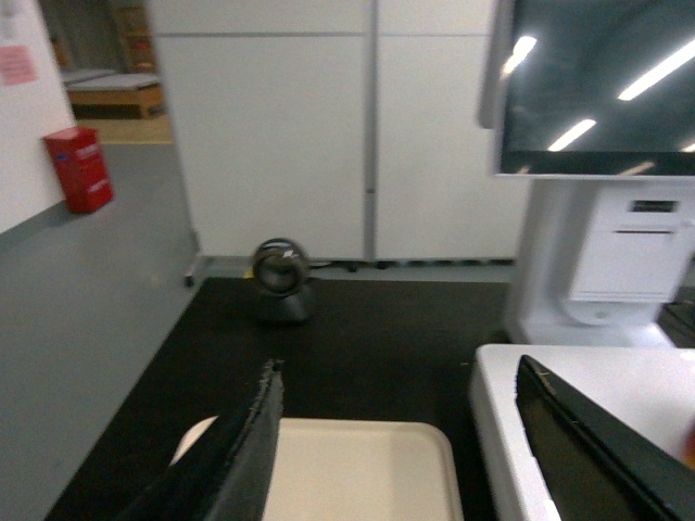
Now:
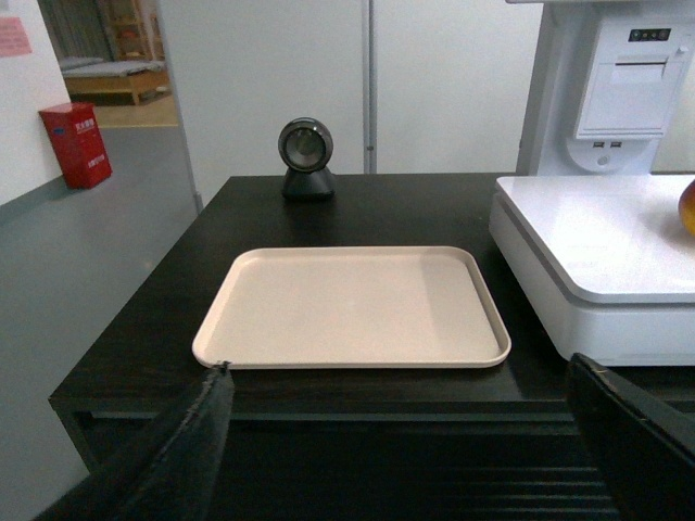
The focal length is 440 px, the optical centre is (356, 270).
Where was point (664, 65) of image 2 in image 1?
[669, 234]
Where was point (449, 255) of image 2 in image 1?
[422, 431]
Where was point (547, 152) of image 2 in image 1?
[541, 302]
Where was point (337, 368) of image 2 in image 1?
out of view
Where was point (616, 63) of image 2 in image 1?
[615, 231]
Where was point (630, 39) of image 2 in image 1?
[631, 210]
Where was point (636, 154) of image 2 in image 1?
[638, 310]
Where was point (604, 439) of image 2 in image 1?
on the gripper
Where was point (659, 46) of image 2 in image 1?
[665, 216]
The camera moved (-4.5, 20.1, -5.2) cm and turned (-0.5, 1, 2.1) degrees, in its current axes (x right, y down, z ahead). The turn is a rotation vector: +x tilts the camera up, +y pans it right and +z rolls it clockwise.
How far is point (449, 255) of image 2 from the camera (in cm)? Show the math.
Match in image 1: (422, 431)
Lens distortion: small
With the camera's turn undone = (422, 431) rotated by (0.5, -1, -2.1) degrees = (420, 424)
Shift in y = 424 - 255 = 169 px
Pixels from centre = 424 - 270 = 154 px
Depth = (focal length * move down - pixels from centre * move ahead) / shift = (440 * 20.1 - 154 * (-5.2)) / 169 = (8844 - (-800.8)) / 169 = 9644.8 / 169 = 57.1 cm
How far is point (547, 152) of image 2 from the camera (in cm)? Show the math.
Match in image 1: (541, 302)
Lens distortion: small
With the camera's turn undone = (541, 302) rotated by (0.5, -1, -2.1) degrees = (533, 291)
Shift in y = 291 - 152 = 139 px
Pixels from centre = 291 - 270 = 21 px
Depth = (focal length * move down - pixels from centre * move ahead) / shift = (440 * 20.1 - 21 * (-5.2)) / 139 = (8844 - (-109.2)) / 139 = 8953.2 / 139 = 64.4 cm
